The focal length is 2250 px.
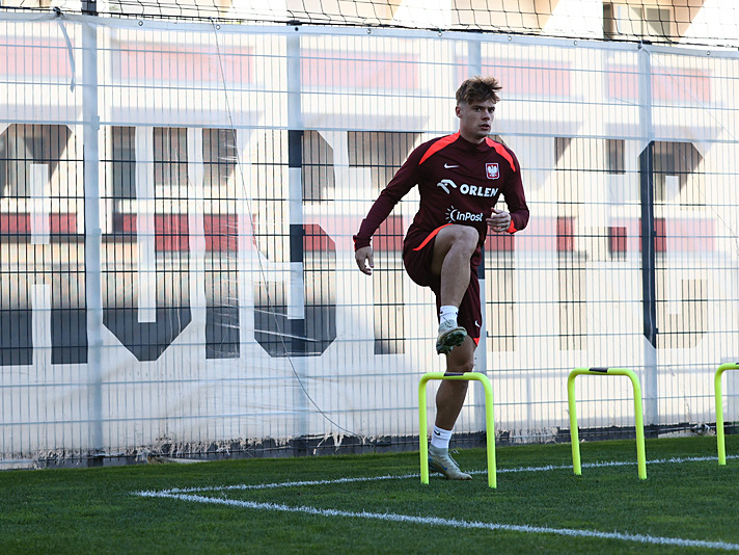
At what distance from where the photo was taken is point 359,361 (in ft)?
46.5

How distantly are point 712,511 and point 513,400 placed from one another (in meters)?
7.51

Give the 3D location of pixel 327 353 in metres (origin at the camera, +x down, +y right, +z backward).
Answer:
(0.48, -0.26, -14.05)

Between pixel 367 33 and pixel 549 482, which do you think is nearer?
pixel 549 482

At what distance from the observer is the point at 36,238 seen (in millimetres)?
13201

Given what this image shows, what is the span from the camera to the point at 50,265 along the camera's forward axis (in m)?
13.2

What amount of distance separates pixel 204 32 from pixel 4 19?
133 centimetres

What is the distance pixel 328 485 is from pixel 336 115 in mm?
4852

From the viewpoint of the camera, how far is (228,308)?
45.1ft

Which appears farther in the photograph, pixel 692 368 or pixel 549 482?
pixel 692 368

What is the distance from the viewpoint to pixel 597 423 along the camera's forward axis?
15.1m

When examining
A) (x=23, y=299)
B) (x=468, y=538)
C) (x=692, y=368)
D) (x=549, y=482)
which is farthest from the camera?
(x=692, y=368)

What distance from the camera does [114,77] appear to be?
44.4ft

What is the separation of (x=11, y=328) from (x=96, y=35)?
6.10 ft

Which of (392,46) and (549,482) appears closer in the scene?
(549,482)

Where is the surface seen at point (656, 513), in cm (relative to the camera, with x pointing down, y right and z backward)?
(76, 93, -726)

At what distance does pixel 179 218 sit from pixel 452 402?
12.5ft

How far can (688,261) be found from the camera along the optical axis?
15.7 metres

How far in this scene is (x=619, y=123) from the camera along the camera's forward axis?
50.8 feet

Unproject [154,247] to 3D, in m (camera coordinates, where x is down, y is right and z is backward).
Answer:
(-0.18, -1.30, -13.56)

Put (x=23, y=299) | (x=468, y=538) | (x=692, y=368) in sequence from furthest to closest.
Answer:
(x=692, y=368) > (x=23, y=299) > (x=468, y=538)

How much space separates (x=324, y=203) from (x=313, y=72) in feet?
2.77

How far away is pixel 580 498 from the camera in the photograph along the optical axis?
8.22m
